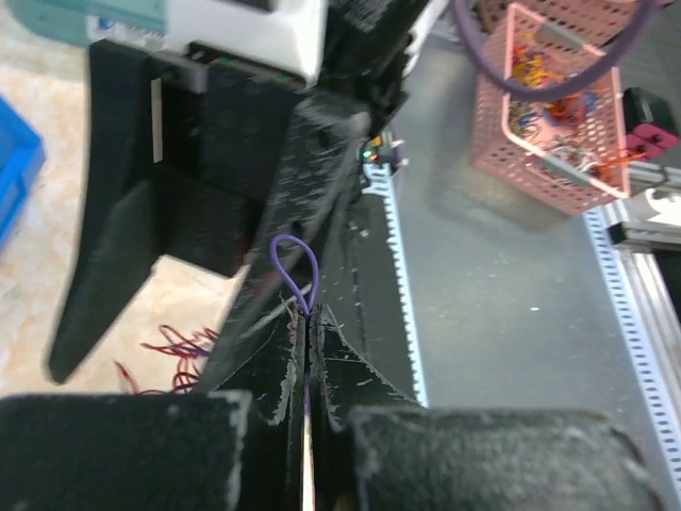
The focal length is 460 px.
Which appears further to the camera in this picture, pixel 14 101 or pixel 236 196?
pixel 14 101

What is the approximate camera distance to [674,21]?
3.145 meters

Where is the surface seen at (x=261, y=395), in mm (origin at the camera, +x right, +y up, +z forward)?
(-14, -24, 78)

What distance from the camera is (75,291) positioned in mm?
160

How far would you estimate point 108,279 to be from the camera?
0.172 metres

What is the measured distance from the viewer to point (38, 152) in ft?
1.271

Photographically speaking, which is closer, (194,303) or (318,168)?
(318,168)

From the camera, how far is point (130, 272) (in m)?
0.187

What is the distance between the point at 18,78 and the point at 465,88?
622 millimetres

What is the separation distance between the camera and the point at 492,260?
62.4 centimetres

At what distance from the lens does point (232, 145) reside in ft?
0.568

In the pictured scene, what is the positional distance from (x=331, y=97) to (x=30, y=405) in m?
0.144

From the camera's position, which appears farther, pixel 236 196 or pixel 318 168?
pixel 236 196

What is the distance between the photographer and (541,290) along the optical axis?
2.090ft

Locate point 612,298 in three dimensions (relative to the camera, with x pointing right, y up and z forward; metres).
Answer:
(0.391, -0.062, 0.688)

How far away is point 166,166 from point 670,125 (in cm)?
202.4

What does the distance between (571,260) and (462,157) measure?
0.716 ft
